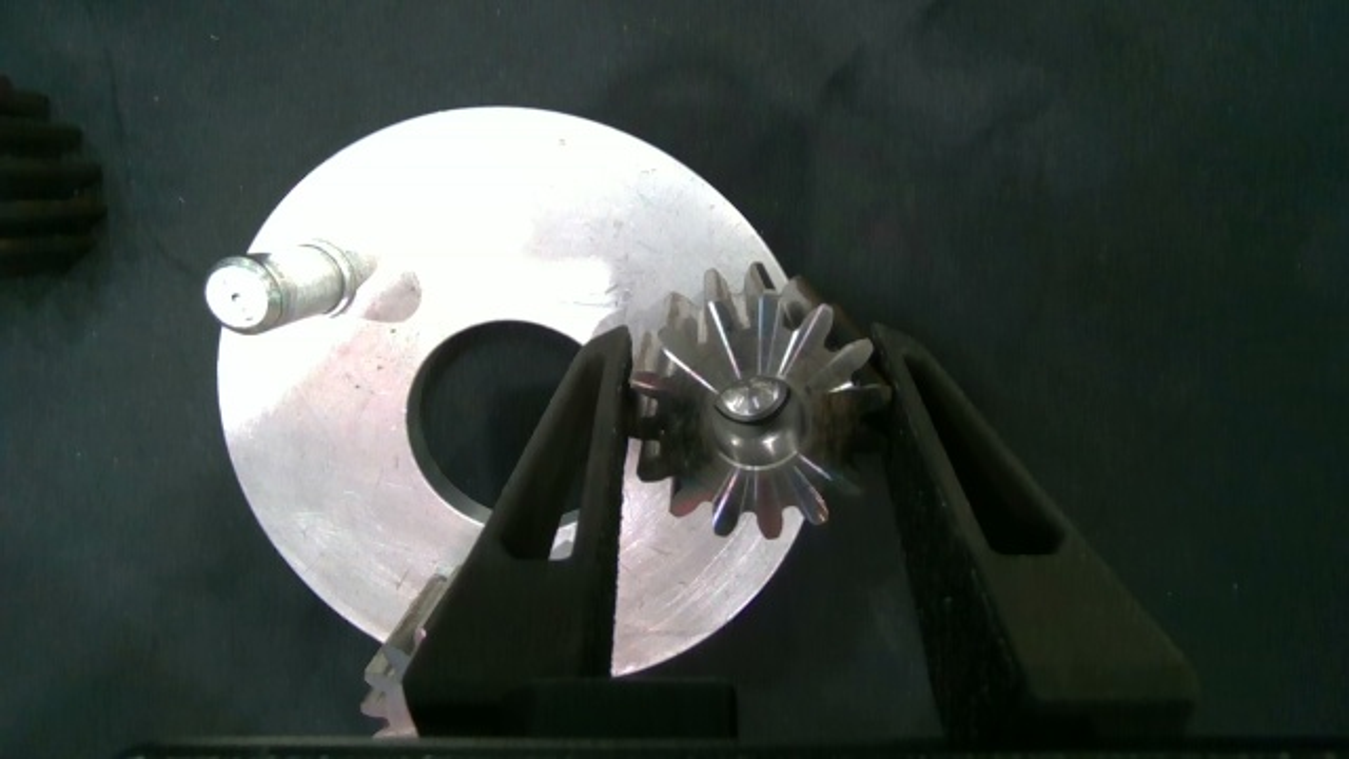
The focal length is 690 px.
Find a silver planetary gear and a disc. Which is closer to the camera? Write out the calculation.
Silver planetary gear: pixel (755, 401), depth ~ 10.4 cm
Disc: pixel (517, 218), depth ~ 14.3 cm
Depths: 10.4 < 14.3
Answer: silver planetary gear
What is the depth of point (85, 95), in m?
0.146
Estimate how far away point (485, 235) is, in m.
0.145
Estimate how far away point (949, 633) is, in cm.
8.2
